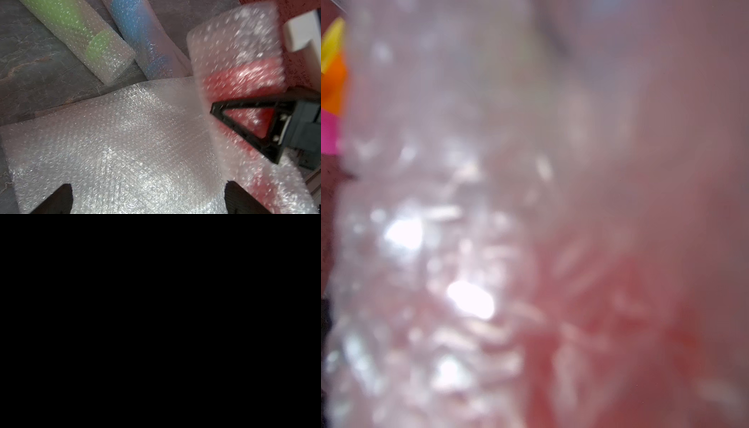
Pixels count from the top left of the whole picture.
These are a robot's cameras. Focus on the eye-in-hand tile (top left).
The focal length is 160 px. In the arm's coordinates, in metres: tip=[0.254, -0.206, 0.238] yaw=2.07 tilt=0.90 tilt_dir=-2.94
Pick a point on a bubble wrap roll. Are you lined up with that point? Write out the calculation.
Bubble wrap roll: pixel (236, 36)
Spot straight below the gripper: (109, 175)
Error right in the image ≈ 0.104 m
Error up in the image ≈ 0.141 m
Image right, in the arm's axes = (cos(yaw), sin(yaw)) = (cos(2.07), sin(2.07)) = (-0.479, 0.878)
Image up, in the arm's axes = (-sin(yaw), cos(yaw)) = (-0.878, -0.479)
Move = error right * image right + error up * image up = 0.104 * (-0.479, 0.878) + 0.141 * (-0.878, -0.479) = (-0.174, 0.024) m
Target = tip + move = (0.254, -0.206) + (-0.174, 0.024) = (0.080, -0.182) m
Distance to move = sqrt((-0.174)^2 + 0.024^2) = 0.176 m
Lined up (within 0.02 m)? 0.176 >= 0.02, so no
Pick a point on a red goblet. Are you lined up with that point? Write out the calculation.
Red goblet: pixel (245, 77)
Spot straight below the gripper: (109, 175)
Error right in the image ≈ 0.120 m
Error up in the image ≈ 0.101 m
Image right, in the arm's axes = (cos(yaw), sin(yaw)) = (cos(2.07), sin(2.07)) = (-0.479, 0.878)
Image up, in the arm's axes = (-sin(yaw), cos(yaw)) = (-0.878, -0.479)
Move = error right * image right + error up * image up = 0.120 * (-0.479, 0.878) + 0.101 * (-0.878, -0.479) = (-0.146, 0.057) m
Target = tip + move = (0.254, -0.206) + (-0.146, 0.057) = (0.108, -0.149) m
Distance to move = sqrt((-0.146)^2 + 0.057^2) = 0.157 m
Lined up (within 0.02 m)? 0.157 >= 0.02, so no
